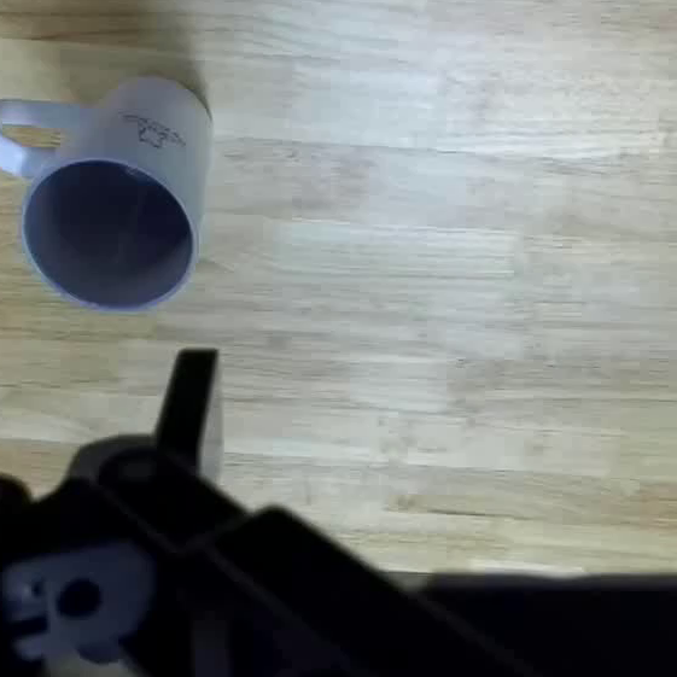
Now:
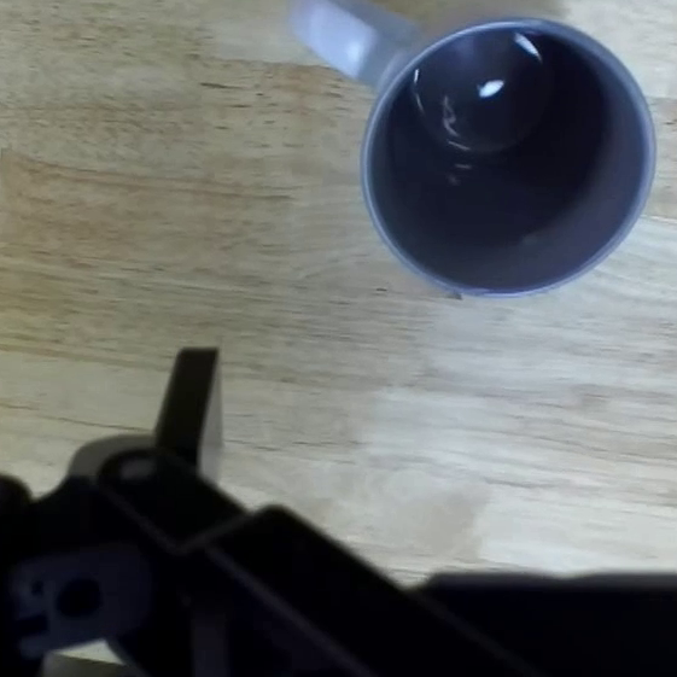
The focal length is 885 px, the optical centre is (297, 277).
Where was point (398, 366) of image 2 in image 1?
[136, 324]
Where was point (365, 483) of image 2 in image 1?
[127, 405]
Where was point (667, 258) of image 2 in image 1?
[307, 245]
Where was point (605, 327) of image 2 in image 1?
[274, 292]
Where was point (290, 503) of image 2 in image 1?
[76, 423]
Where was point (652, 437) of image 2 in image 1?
[319, 363]
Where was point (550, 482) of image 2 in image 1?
[257, 396]
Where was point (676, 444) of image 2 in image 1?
[337, 366]
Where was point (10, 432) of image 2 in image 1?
out of view
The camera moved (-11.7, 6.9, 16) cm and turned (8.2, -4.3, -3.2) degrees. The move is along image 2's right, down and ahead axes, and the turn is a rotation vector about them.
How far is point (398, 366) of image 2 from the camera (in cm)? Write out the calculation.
In image 1: (136, 324)
Lens distortion: small
Corrected for the turn = (136, 324) rotated by (-8.2, 4.3, 3.2) degrees = (196, 444)
Shift in x = 196 − 398 = -202 px
Pixels from centre = 196 − 297 = -101 px
Depth = (focal length × move right − pixels from centre × move ahead) ÷ shift = (885 × (-11.7) − (-101) × 16) ÷ (-202) = (-10354.5 − (-1616)) ÷ (-202) = -8738.5 ÷ (-202) = 43.3 cm
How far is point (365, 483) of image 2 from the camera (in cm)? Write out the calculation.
In image 1: (127, 405)
Lens distortion: small
Corrected for the turn = (127, 405) rotated by (-8.2, 4.3, 3.2) degrees = (180, 527)
Shift in x = 180 − 365 = -185 px
Pixels from centre = 180 − 297 = -117 px
Depth = (focal length × move right − pixels from centre × move ahead) ÷ shift = (885 × (-11.7) − (-117) × 16) ÷ (-185) = (-10354.5 − (-1872)) ÷ (-185) = -8482.5 ÷ (-185) = 45.9 cm
